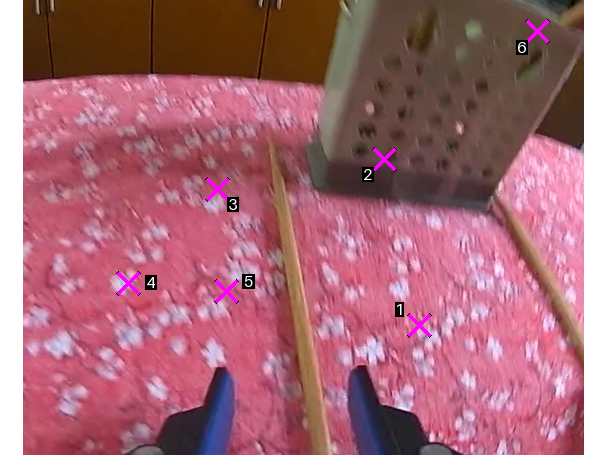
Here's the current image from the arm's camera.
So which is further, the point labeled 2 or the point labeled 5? point labeled 2
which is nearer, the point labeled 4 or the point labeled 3 point labeled 4
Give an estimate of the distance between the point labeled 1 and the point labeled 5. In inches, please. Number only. 3.5
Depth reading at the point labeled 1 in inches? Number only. 7.0
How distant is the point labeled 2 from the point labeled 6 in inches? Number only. 4.6
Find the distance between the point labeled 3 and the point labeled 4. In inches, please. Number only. 3.1
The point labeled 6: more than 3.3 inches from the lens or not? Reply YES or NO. YES
